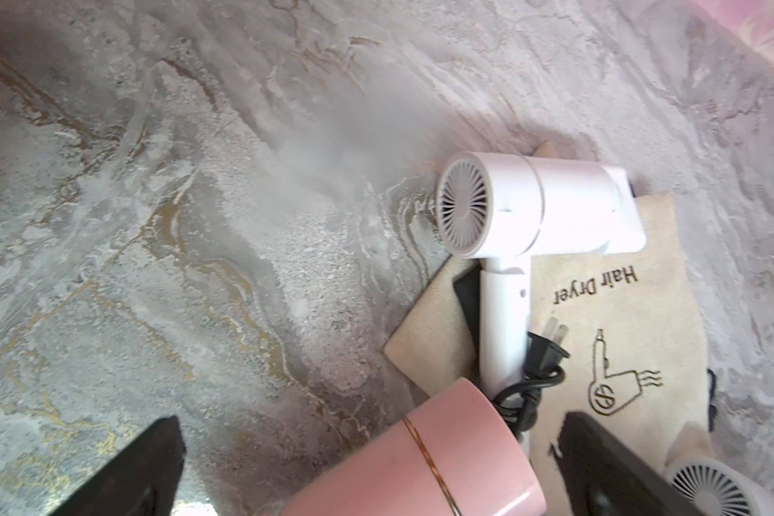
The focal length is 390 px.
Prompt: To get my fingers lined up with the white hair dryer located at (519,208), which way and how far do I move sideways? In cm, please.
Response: 8.9 cm to the right

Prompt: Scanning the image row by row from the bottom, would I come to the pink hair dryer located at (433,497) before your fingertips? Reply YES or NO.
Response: YES

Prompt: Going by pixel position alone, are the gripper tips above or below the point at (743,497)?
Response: above

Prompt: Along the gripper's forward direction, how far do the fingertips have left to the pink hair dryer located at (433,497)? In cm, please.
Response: 3.5 cm

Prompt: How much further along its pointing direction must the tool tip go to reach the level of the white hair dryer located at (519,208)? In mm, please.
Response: 151 mm

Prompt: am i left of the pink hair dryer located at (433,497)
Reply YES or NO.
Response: YES

